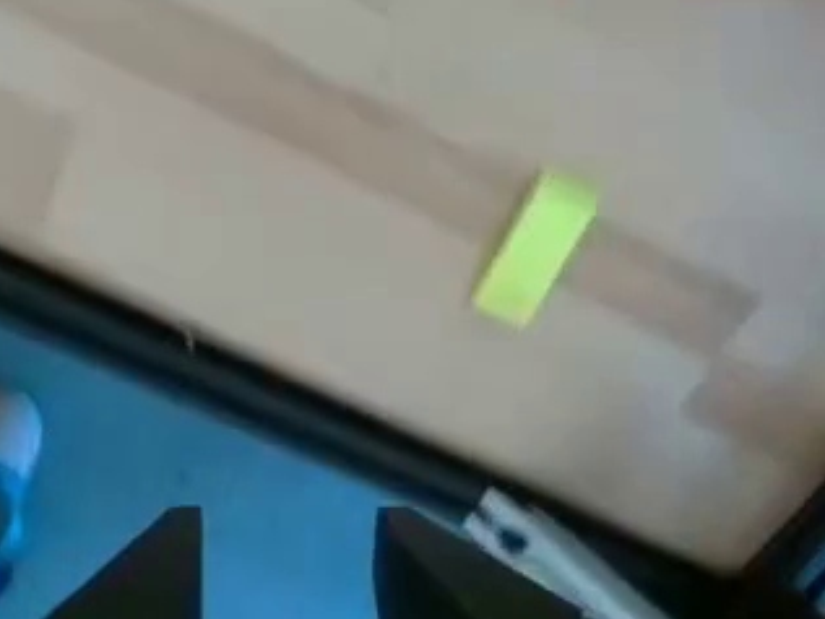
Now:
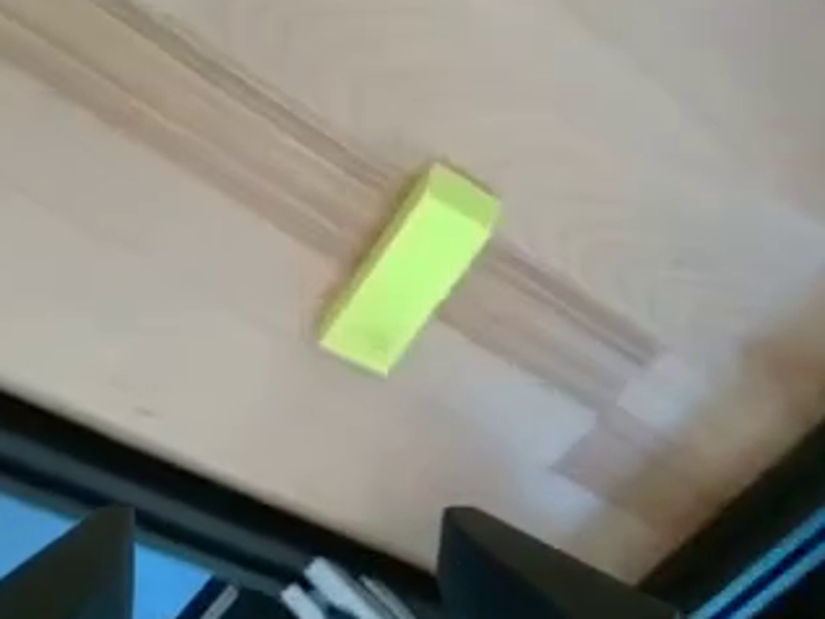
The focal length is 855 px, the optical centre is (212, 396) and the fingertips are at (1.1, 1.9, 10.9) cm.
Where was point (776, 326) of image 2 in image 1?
out of view
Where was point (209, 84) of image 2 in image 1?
[380, 129]
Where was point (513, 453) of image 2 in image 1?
[645, 398]
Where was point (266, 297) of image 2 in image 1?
[430, 274]
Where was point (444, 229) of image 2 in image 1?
[555, 215]
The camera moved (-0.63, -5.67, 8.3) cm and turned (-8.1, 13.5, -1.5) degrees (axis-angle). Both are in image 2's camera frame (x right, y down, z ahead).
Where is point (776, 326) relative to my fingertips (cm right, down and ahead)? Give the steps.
In image 1: out of view, so can't triangulate
Estimated depth: about 22.4 cm
Right of the camera: about 15.0 cm
Down from the camera: about -1.9 cm
From the fingertips = (right, down, depth) - fingertips = (15.0, -1.9, 22.4) - (1.1, 1.9, 10.9) = (13.9, -3.8, 11.5) cm
Between the fingers? no
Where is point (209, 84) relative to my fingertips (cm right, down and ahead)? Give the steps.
In image 1: (380, 129)
Lens distortion: small
With the camera's turn undone = (380, 129) rotated by (8.1, -13.5, 1.5) degrees = (188, -2)
Disparity in y = -2 - 84 = -86 px
Pixels from centre = -2 - 396 = -398 px
Depth = (focal length * move down - pixels from centre * move ahead) / disparity = (855 * (-5.67) - (-398) * 8.3) / (-86) = (-4847.85 - (-3303.4)) / (-86) = -1544.45 / (-86) = 18.0 cm
Right of the camera = (x - centre x) * depth / focal length = (209 - 212) * 18.0 / 855 = -0.1 cm
Down from the camera = (y - centre y) * depth / focal length = (84 - 396) * 18.0 / 855 = -6.6 cm
From the fingertips = (right, down, depth) - fingertips = (-0.1, -6.6, 18.0) - (1.1, 1.9, 10.9) = (-1.2, -8.5, 7.1) cm
Between the fingers? no
